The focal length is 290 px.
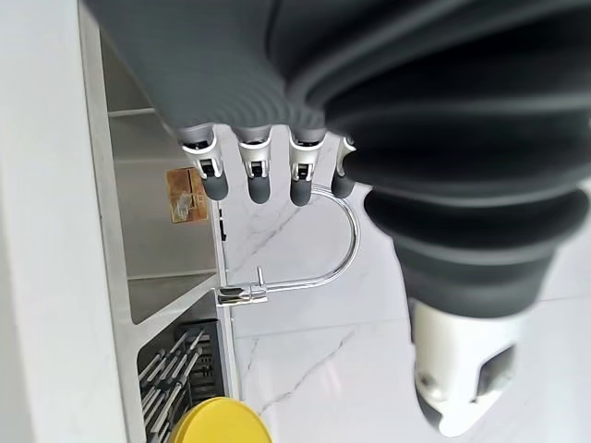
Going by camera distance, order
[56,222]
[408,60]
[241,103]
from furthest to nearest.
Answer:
[56,222] > [241,103] > [408,60]

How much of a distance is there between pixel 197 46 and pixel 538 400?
0.98 meters

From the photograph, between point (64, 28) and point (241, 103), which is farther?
point (64, 28)

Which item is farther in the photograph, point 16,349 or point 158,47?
point 16,349

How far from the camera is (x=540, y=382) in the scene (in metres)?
0.70

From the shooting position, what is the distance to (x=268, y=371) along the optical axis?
72.2 centimetres

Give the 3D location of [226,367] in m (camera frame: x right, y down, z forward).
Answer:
(-0.149, 0.254, 0.569)

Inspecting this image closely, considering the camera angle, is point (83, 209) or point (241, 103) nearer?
point (241, 103)

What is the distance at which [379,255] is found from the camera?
28.62 inches

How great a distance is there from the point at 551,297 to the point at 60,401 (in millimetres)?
897

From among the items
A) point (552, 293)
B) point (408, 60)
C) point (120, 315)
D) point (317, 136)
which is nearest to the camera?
point (408, 60)

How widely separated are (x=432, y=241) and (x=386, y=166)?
0.061 feet

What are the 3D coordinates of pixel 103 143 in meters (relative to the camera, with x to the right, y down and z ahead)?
(-0.151, -0.073, 0.220)

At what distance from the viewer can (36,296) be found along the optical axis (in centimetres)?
15.1

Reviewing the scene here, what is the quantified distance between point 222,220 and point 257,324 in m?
0.27

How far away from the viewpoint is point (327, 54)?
53mm

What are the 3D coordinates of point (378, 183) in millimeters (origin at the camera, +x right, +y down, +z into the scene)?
(17, -13, 65)

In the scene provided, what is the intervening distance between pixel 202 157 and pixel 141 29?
0.277 feet

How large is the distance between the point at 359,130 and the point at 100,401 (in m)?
0.24

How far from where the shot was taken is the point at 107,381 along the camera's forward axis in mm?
202

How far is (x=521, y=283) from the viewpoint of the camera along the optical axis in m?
0.06

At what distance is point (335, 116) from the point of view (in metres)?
0.07

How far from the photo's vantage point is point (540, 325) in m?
0.69
